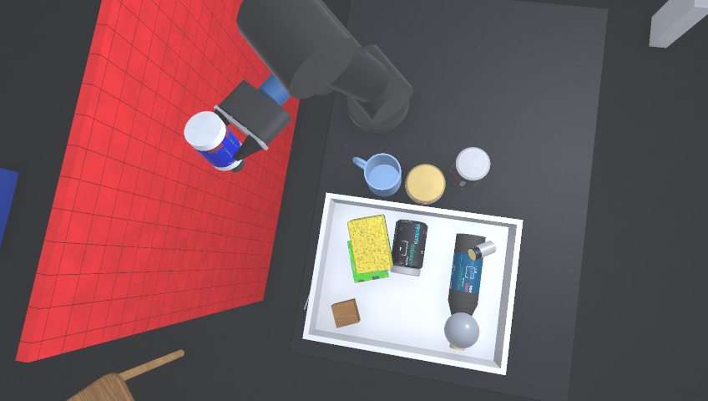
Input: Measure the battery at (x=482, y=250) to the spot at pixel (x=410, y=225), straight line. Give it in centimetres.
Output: ~14.9 centimeters
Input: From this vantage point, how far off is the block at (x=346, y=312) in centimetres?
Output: Roughly 95.4 centimeters from the viewpoint.
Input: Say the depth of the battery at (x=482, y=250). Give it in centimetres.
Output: Maybe 90.9 centimeters.
